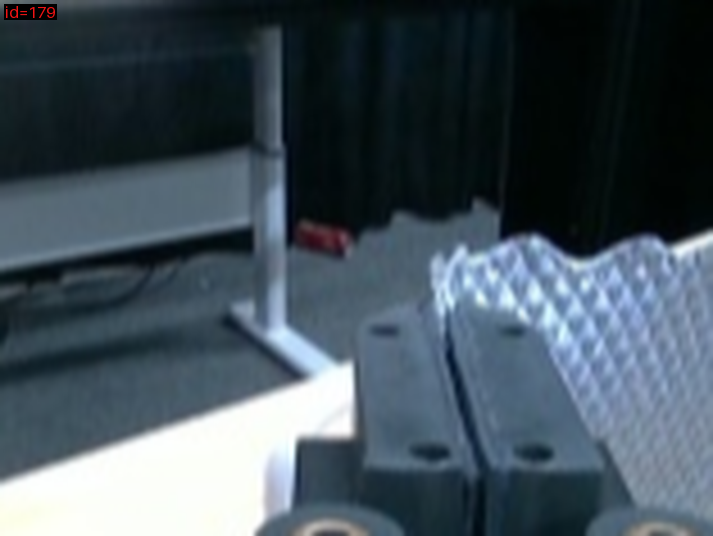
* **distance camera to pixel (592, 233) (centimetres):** 155
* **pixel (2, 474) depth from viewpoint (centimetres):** 150
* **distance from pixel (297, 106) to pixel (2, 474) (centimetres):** 115
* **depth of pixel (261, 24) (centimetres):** 115
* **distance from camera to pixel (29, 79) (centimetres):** 190
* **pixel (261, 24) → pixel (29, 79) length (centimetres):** 91
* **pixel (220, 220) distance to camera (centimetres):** 185
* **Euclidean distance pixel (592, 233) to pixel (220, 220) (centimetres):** 69
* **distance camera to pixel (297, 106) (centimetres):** 232
